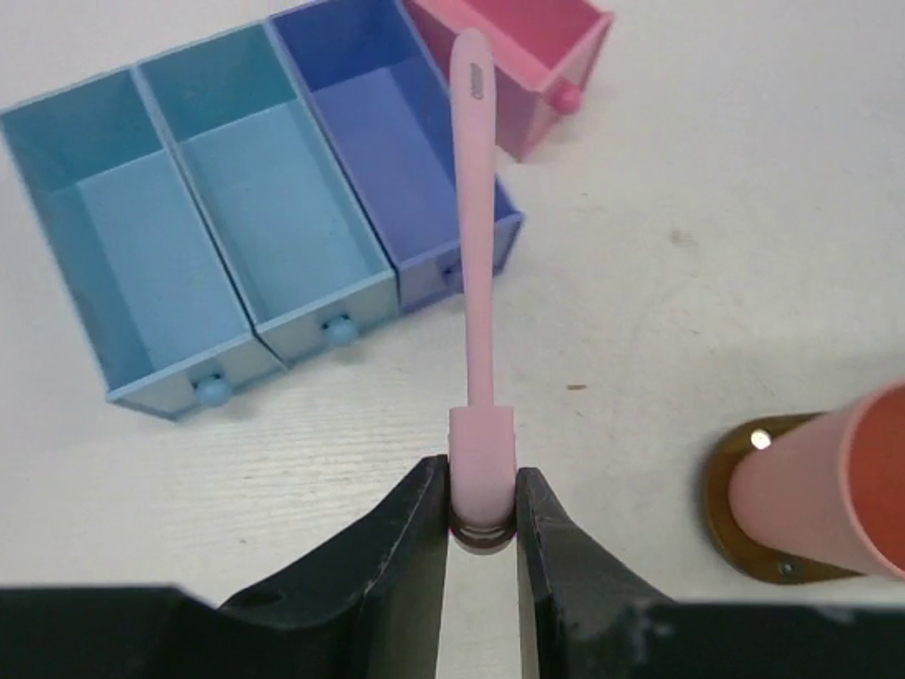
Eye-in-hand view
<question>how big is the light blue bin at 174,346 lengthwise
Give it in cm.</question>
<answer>17.8</answer>
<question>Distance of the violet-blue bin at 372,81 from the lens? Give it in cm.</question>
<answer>42.8</answer>
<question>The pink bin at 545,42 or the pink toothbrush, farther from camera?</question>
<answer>pink bin</answer>
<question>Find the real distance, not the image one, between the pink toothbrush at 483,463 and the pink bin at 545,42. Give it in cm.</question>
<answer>37.9</answer>
